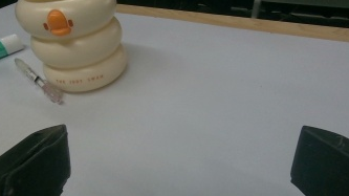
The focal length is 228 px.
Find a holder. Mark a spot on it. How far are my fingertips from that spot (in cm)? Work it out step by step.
Where the fingertips would meet: pixel (174, 138), depth ≈ 11.2 cm
Holder: pixel (71, 40), depth ≈ 22.5 cm
Forward = object depth − fingertip depth = 22.5 − 11.2 = 11.3 cm
Right of the fingertips ≈ -9.3 cm
Down from the fingertips ≈ -8.9 cm
Straight-line distance = √(forward² + right² + down²) = √(11.3² + (-9.3)² + (-8.9)²) = 17.1 cm
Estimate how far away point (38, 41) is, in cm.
23.2
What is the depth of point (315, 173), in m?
0.076
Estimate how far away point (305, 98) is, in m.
0.233
